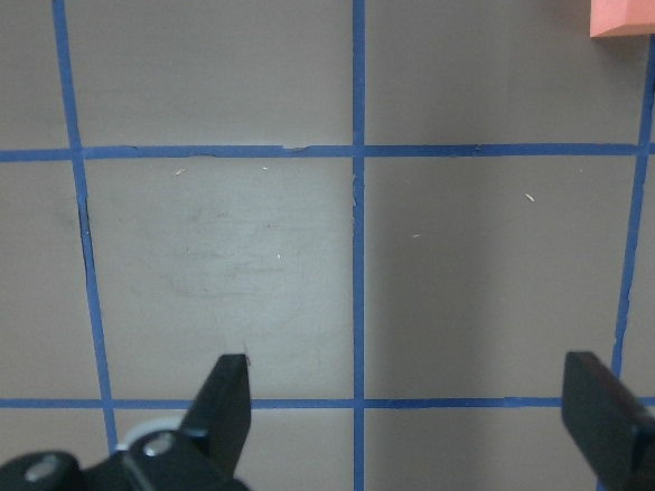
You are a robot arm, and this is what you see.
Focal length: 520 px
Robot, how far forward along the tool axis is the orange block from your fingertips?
24.2 cm.
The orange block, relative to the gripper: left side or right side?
Right.
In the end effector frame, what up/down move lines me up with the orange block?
Up 15.5 cm.
